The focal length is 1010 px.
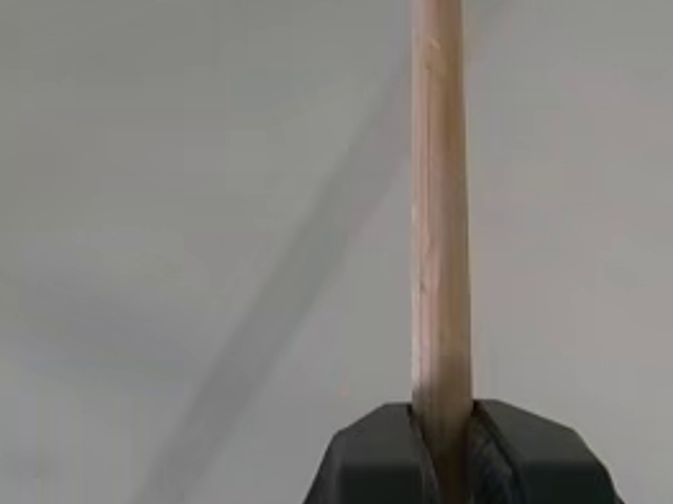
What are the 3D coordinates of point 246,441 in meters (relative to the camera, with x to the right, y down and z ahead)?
(-0.014, 0.031, 0.162)

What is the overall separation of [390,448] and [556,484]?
0.014 metres

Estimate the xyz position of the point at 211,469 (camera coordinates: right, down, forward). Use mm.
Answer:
(-20, 36, 162)

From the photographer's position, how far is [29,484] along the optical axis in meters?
0.168

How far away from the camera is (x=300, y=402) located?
6.35 inches

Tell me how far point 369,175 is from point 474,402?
0.076 metres

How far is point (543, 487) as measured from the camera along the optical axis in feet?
0.244

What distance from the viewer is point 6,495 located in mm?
168

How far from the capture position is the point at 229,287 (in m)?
0.169

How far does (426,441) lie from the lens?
0.093 m

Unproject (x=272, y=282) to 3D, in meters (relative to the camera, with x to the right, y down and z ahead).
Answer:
(-0.010, 0.005, 0.167)

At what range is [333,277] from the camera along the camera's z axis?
0.164 metres

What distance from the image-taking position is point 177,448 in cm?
16.4

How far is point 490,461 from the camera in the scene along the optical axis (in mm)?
82
